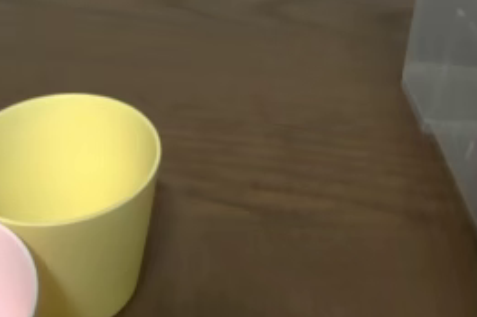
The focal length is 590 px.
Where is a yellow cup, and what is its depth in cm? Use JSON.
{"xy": [60, 157], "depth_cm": 27.4}
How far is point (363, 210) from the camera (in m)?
0.34
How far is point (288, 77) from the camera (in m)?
0.45
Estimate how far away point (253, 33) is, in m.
0.49
